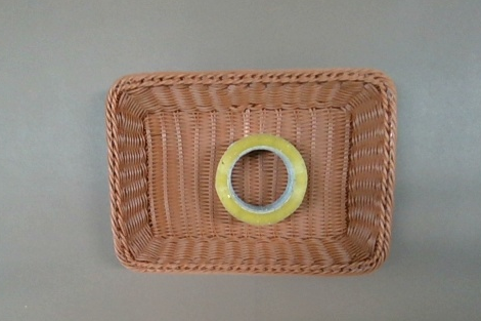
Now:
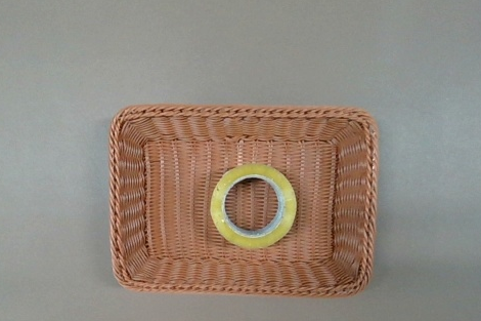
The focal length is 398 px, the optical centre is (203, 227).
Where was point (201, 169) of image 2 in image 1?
[205, 142]
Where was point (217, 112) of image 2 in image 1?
[220, 79]
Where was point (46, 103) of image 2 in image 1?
[40, 76]
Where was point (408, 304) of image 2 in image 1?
[428, 280]
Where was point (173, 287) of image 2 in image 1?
[178, 267]
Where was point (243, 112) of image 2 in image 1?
[248, 78]
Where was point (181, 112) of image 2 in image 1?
[182, 80]
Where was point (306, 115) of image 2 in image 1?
[317, 79]
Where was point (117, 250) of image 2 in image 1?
[118, 230]
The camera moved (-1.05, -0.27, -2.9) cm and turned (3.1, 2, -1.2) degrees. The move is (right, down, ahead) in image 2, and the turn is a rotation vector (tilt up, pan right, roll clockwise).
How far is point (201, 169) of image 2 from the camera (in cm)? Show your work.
Match in image 1: (205, 142)
Lens distortion: small
Without the rotation = (205, 142) rotated by (-3.1, -2, 1.2) degrees = (193, 164)
Shift in x = 193 - 201 = -8 px, too small to triangulate
Depth ~ 57.1 cm
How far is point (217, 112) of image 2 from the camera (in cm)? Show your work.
Match in image 1: (220, 79)
Lens distortion: small
Without the rotation = (220, 79) rotated by (-3.1, -2, 1.2) degrees = (209, 103)
Shift in y = 103 - 112 = -9 px, too small to triangulate
Depth ~ 50.9 cm
